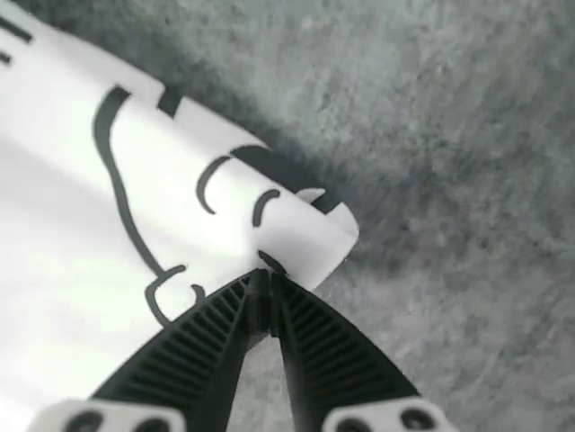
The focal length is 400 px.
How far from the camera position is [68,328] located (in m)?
0.14

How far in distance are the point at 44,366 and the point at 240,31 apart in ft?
0.44

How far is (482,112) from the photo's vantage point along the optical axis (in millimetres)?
104

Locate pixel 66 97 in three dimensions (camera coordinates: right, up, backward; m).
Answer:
(-0.055, 0.028, -0.097)

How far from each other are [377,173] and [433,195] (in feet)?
0.06

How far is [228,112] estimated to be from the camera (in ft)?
0.35

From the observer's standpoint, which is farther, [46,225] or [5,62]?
[46,225]

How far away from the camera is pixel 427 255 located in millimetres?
124

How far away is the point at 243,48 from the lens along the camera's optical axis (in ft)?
0.32

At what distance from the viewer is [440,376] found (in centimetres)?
14.9

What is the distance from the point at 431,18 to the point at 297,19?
0.03 metres

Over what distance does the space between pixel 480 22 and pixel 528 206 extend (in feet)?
0.17

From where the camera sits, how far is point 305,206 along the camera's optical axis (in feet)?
0.36

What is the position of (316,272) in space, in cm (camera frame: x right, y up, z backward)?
(0.6, -1.7, -12.1)

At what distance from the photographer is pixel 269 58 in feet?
0.33

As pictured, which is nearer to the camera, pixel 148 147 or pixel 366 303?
pixel 148 147

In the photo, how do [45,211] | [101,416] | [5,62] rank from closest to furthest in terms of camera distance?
[101,416] → [5,62] → [45,211]
